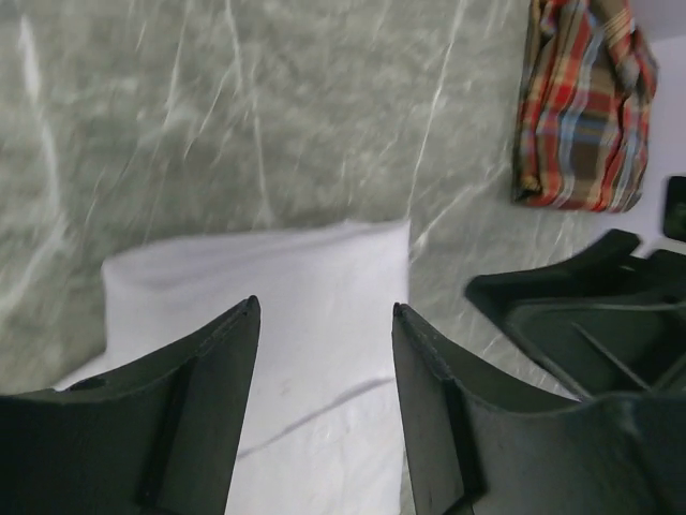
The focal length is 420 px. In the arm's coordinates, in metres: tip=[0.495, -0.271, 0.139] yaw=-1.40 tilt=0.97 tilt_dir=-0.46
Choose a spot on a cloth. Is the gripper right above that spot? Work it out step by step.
Cloth: pixel (319, 450)
Where the gripper would land: (194, 264)
Error right in the image ≈ 0.070 m
Error up in the image ≈ -0.132 m
Image right, in the arm's axes = (cos(yaw), sin(yaw)) = (cos(-1.40), sin(-1.40)) = (0.170, -0.985)
Image up, in the arm's axes = (-sin(yaw), cos(yaw)) = (0.985, 0.170)
Move = error right × image right + error up × image up = 0.070 × (0.170, -0.985) + (-0.132) × (0.985, 0.170) = (-0.118, -0.091) m
Target = tip + move = (0.495, -0.271) + (-0.118, -0.091) = (0.377, -0.362) m
Length of the move = √((-0.118)² + (-0.091)²) = 0.149 m
Lined up (within 0.02 m)? 0.149 ≥ 0.02, so no
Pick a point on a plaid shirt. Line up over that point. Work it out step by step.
Plaid shirt: pixel (590, 81)
Where the gripper would land: (194, 264)
Error right in the image ≈ 0.389 m
Error up in the image ≈ 0.159 m
Image right, in the arm's axes = (cos(yaw), sin(yaw)) = (cos(-1.40), sin(-1.40)) = (0.170, -0.985)
Image up, in the arm's axes = (-sin(yaw), cos(yaw)) = (0.985, 0.170)
Move = error right × image right + error up × image up = 0.389 × (0.170, -0.985) + 0.159 × (0.985, 0.170) = (0.223, -0.356) m
Target = tip + move = (0.495, -0.271) + (0.223, -0.356) = (0.718, -0.627) m
Length of the move = √(0.223² + (-0.356)²) = 0.420 m
Lined up to begin with (within 0.02 m)? 0.420 ≥ 0.02, so no
